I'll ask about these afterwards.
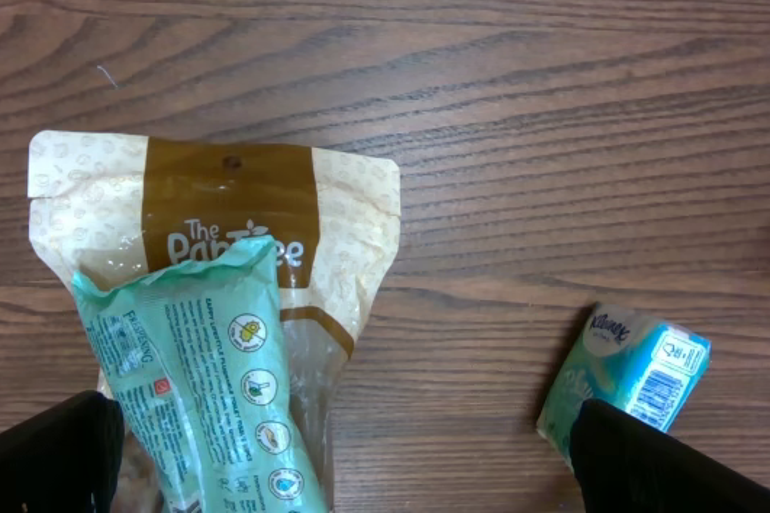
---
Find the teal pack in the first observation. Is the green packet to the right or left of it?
Left.

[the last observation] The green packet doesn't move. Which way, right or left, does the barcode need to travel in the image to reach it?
Left.

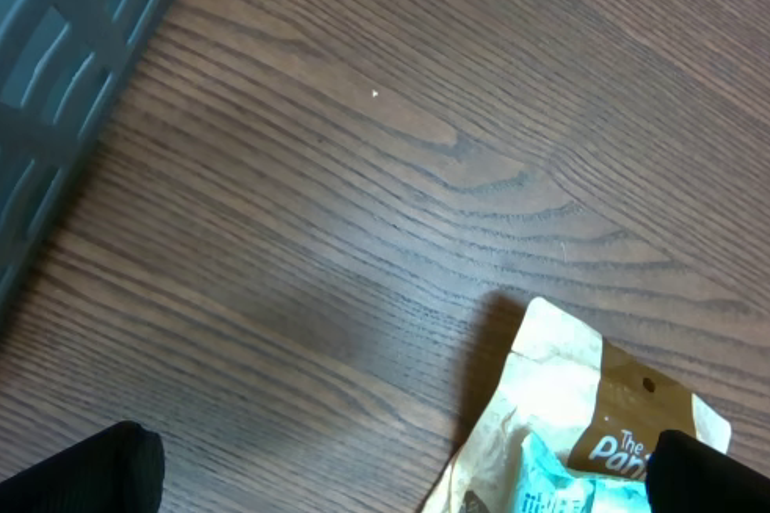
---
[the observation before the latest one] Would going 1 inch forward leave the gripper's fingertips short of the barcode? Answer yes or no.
Yes.

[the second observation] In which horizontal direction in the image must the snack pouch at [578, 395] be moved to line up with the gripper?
Left.

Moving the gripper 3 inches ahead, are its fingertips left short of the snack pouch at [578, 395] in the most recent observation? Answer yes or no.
Yes.

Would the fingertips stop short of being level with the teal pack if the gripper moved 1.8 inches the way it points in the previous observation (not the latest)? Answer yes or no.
Yes.

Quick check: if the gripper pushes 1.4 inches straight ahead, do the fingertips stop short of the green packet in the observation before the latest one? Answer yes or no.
Yes.

